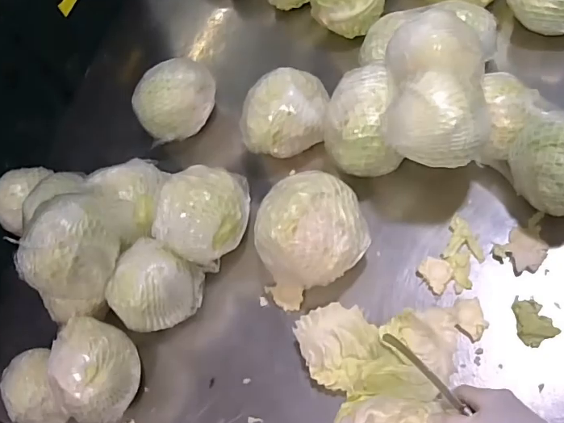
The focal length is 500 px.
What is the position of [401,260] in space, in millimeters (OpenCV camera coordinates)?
(150, 61, 609)

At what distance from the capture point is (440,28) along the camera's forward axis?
55.3 cm

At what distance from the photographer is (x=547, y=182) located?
491 mm

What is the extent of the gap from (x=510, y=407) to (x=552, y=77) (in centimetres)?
54.7

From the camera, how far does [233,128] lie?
0.825 metres

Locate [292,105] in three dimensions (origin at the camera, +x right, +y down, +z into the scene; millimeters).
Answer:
(10, -139, 647)

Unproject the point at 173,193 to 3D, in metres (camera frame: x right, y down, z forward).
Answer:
(-0.138, -0.025, 0.618)

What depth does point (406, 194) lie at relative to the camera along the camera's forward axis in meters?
0.660

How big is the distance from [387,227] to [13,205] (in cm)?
67.2

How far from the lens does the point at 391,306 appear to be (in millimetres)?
582

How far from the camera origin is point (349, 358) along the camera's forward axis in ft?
1.883

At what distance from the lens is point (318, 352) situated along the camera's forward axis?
1.888 ft

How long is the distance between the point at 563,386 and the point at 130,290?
1.764 ft

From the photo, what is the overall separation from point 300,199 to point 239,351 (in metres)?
0.232

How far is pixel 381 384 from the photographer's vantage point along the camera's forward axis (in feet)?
1.741

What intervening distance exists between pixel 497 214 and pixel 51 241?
0.547 m

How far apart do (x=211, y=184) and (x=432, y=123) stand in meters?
0.283

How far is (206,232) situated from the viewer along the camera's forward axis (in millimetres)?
608
